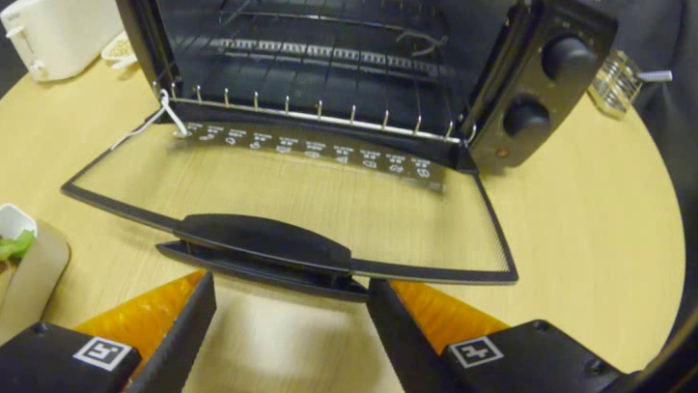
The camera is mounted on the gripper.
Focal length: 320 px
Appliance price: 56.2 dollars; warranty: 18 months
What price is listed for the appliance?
The listed price is 56.2 dollars.
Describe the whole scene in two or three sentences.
A black toaster oven with its glass door lowered sits on a light wood-coloured round table. A white appliance stands at the upper left, a container with something green in it is at the left edge, and a metal wire rack is on the right. Two gripper fingers with orange parts and black-and-white square markers reach in from the bottom.
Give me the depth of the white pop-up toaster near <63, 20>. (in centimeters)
20.5
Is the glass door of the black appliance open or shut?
The glass door is open, folded down toward the gripper.
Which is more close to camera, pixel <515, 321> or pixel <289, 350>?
pixel <289, 350>
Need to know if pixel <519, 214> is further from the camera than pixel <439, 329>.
yep
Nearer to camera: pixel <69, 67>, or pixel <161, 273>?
pixel <161, 273>
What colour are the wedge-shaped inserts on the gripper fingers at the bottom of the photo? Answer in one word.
Orange
